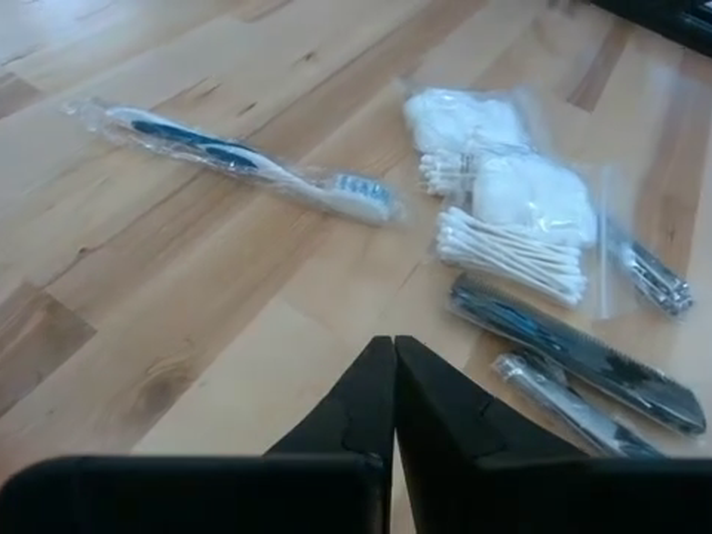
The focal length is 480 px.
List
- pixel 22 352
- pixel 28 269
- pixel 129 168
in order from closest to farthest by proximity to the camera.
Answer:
pixel 22 352 → pixel 28 269 → pixel 129 168

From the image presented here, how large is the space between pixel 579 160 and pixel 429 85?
0.12 m

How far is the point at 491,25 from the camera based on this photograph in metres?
0.42

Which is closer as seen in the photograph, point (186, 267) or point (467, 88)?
point (186, 267)

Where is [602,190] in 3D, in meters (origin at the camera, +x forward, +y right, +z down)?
(0.312, 0.161, -0.050)

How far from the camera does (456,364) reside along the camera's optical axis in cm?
21.4

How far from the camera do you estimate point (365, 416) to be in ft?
0.22

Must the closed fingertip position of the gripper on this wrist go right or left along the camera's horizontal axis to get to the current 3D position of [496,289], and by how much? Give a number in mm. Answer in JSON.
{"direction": "right", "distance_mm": 60}

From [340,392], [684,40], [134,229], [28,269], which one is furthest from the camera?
[684,40]

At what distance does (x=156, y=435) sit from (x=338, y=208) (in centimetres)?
13.6

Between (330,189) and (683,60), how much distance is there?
0.43 m

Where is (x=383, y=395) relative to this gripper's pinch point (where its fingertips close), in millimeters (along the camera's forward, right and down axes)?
(-35, -6, 0)

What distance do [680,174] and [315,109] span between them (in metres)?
0.26

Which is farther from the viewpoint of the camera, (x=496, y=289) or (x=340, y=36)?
(x=340, y=36)

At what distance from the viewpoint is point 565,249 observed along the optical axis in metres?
0.25

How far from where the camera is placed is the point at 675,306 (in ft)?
0.83

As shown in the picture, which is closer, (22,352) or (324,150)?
(22,352)

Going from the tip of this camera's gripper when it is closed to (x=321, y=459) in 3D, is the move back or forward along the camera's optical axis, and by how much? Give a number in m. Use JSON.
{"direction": "back", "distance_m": 0.074}

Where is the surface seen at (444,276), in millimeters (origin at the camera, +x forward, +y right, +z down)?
(243, 44, 5)

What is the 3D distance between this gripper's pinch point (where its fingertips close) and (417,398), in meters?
0.03

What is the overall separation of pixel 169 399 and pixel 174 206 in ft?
0.32

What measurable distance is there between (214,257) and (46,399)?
86mm

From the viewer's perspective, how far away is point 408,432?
8.7 centimetres

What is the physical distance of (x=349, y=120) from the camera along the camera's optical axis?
0.30 m

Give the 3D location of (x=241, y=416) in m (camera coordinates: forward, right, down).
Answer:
(0.182, -0.044, 0.057)

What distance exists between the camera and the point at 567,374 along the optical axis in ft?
0.72

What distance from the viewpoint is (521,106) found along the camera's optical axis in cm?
35.4
